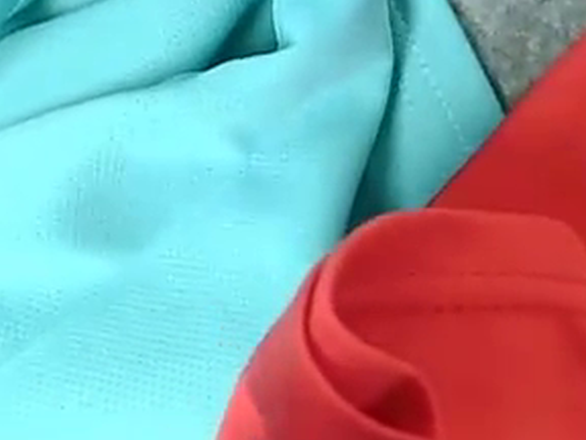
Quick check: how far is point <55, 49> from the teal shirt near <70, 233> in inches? 1.5 in
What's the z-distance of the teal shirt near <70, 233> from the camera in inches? 6.8 in
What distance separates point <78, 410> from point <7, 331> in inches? 0.8 in
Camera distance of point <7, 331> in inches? 6.9 in
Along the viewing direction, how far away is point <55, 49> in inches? 7.4 in
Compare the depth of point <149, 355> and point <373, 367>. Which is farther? point <149, 355>
